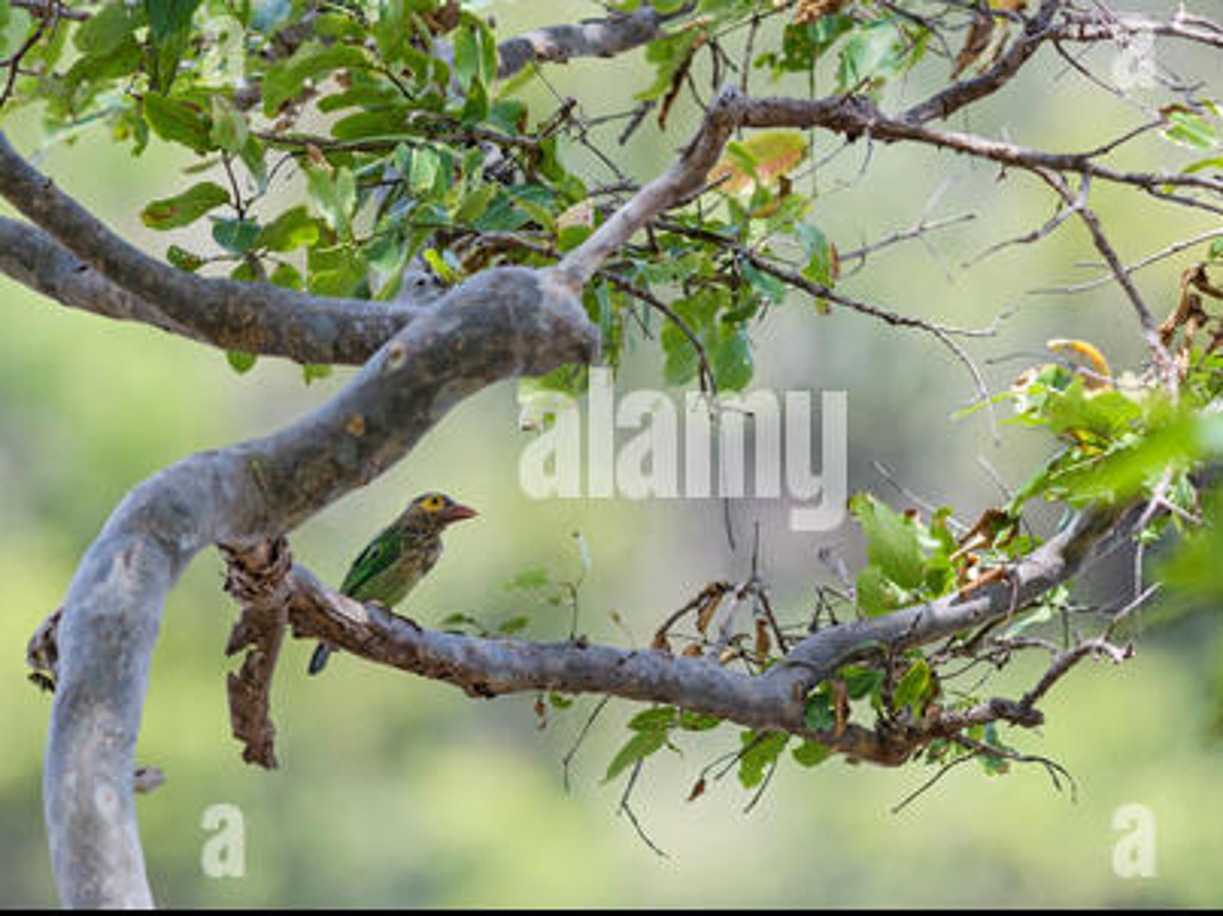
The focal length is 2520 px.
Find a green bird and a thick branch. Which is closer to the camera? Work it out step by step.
Green bird: pixel (399, 556), depth ~ 305.4 cm
Thick branch: pixel (711, 674), depth ~ 240.8 cm
Compare the depths: 240.8 < 305.4
Closer to the camera: thick branch
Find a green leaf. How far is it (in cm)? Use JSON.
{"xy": [304, 71], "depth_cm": 233.6}
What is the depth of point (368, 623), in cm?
220.3
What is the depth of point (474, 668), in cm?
229.0
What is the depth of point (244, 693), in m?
2.216
